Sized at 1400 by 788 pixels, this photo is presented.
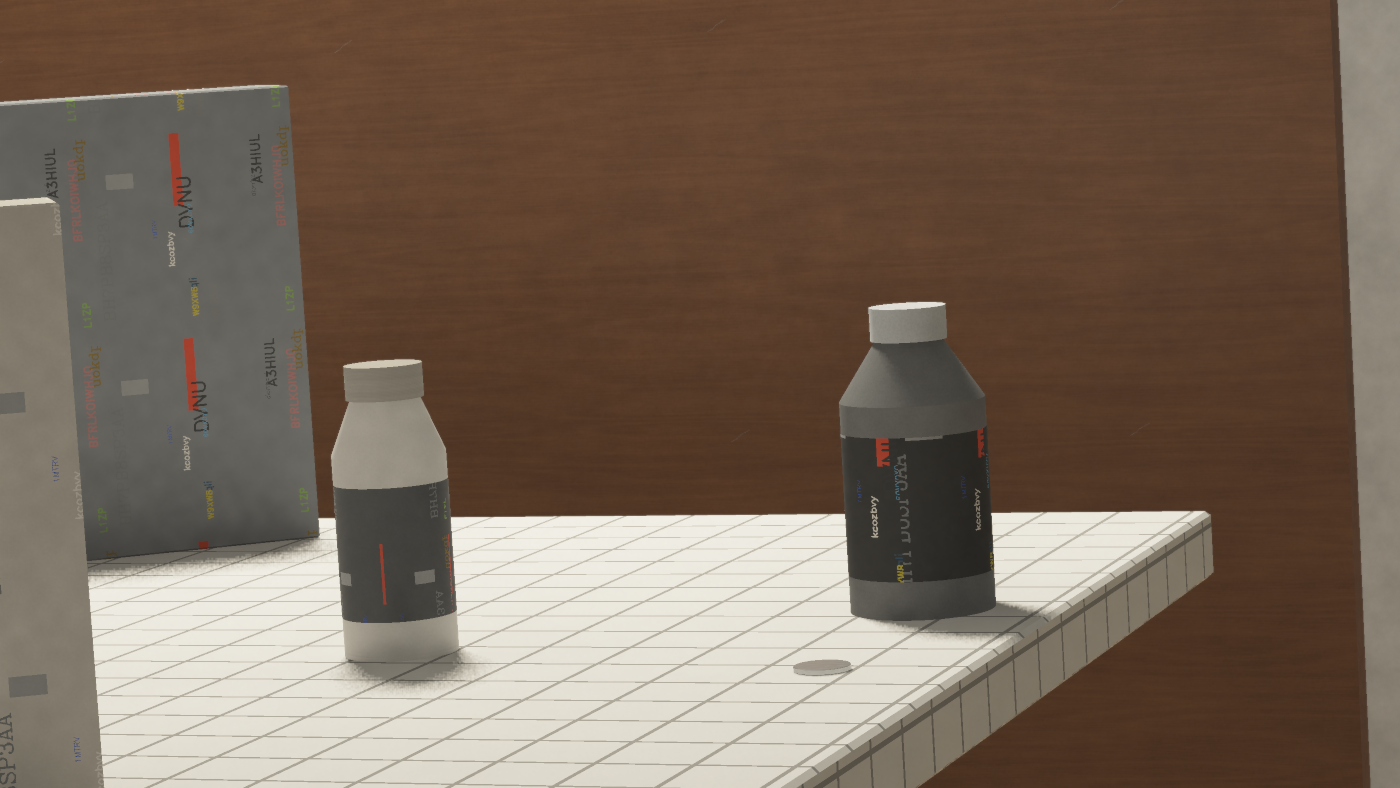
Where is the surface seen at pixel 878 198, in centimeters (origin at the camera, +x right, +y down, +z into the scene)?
(9.5, -10.4, 204.5)

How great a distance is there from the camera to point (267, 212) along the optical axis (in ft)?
5.874

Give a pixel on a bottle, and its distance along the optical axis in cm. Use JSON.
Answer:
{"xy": [393, 519], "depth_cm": 144.8}

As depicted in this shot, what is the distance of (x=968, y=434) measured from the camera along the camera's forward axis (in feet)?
4.843

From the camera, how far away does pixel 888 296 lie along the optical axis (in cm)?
205.0

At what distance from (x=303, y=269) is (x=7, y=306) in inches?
38.47

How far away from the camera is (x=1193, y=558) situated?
1.691 metres

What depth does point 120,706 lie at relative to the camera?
4.573ft

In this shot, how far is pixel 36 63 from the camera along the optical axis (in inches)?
87.14

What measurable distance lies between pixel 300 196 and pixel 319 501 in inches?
6.84

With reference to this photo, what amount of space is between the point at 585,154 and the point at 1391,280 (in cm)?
243.1

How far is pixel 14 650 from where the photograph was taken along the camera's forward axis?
1203 mm

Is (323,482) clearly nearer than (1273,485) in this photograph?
No

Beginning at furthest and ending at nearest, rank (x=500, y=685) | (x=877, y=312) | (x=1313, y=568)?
(x=1313, y=568)
(x=877, y=312)
(x=500, y=685)

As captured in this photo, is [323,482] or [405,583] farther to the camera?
[323,482]

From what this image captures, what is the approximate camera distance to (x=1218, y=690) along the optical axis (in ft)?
6.601

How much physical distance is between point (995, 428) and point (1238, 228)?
17.0 cm

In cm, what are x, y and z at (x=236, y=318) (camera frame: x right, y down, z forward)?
(-21.6, -3.5, 179.0)
